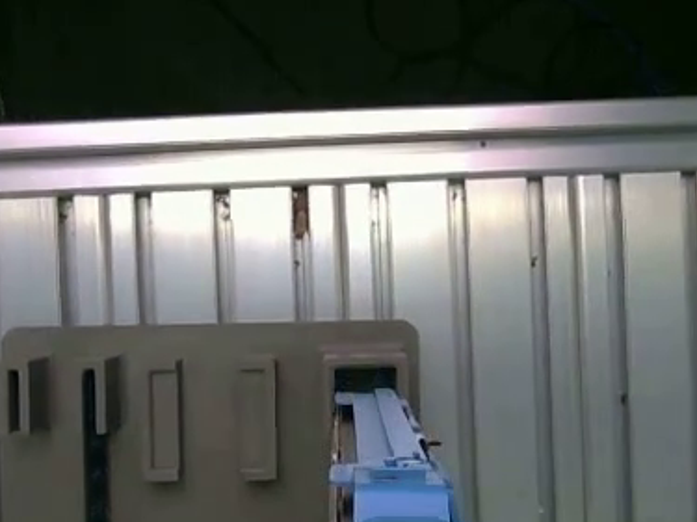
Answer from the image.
the spot at (651, 2) vs the spot at (305, 467) nearer ... the spot at (305, 467)
range to the spot at (428, 101) ... 48.7 inches
closest to lens, the spot at (292, 129) or the spot at (222, 108) ... the spot at (292, 129)
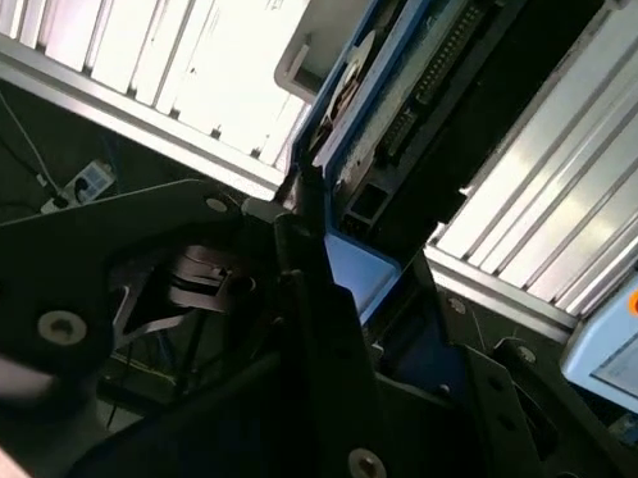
the spot at (77, 295) vs the spot at (557, 117) nearer ... the spot at (77, 295)
range to the spot at (228, 253) ... 4.1 inches
closest to lens, the spot at (411, 27) or the spot at (114, 156) ... the spot at (411, 27)
